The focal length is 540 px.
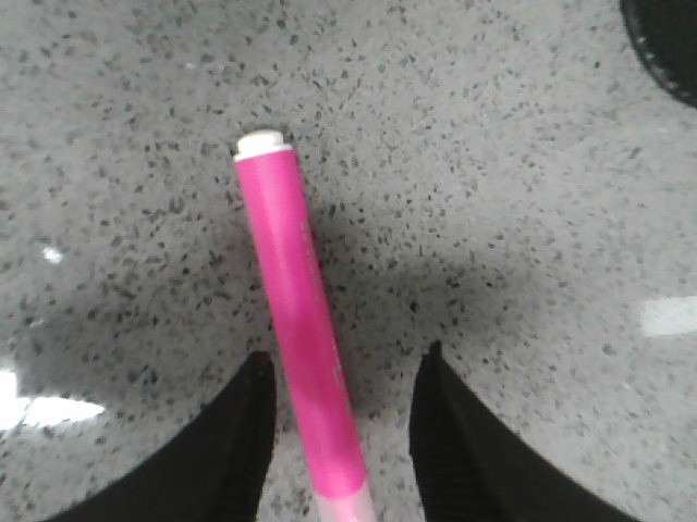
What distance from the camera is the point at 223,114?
0.480 ft

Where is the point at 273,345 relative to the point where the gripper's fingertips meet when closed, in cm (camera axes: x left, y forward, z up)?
(2.1, 3.7, 0.3)

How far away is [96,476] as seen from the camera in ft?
0.458

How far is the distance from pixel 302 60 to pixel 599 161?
10.5cm

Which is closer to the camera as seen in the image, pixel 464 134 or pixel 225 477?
pixel 225 477

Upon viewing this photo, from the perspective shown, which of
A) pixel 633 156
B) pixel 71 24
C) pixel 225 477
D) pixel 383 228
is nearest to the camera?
pixel 225 477

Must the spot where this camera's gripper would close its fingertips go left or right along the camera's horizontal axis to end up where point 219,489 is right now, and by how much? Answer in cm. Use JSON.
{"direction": "left", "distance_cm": 1.9}

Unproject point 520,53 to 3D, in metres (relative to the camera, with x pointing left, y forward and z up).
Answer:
(-0.054, 0.172, 0.059)

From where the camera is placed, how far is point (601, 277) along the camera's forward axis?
0.184 metres

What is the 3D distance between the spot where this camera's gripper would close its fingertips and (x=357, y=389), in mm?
47

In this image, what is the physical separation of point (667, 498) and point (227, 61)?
21.1 cm

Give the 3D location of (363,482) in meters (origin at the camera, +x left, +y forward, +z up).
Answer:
(-0.004, 0.153, -0.069)

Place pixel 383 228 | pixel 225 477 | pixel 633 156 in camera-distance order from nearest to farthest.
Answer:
pixel 225 477 < pixel 383 228 < pixel 633 156

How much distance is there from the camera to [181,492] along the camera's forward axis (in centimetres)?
6.6

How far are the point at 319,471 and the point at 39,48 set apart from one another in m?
0.130

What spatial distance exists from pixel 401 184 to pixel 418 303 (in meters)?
0.037

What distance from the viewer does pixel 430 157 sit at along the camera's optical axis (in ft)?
0.540

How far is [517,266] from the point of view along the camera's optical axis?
0.573ft

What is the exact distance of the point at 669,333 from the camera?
193 millimetres

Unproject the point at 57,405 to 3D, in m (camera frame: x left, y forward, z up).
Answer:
(0.074, 0.137, -0.042)

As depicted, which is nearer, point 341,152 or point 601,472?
point 341,152

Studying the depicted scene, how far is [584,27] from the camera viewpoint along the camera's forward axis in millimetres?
178

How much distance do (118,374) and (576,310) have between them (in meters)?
0.143

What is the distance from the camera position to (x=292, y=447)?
157 millimetres

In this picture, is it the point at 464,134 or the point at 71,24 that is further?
the point at 464,134

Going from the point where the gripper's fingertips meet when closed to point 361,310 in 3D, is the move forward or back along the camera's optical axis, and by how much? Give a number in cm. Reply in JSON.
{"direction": "forward", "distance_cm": 4.4}
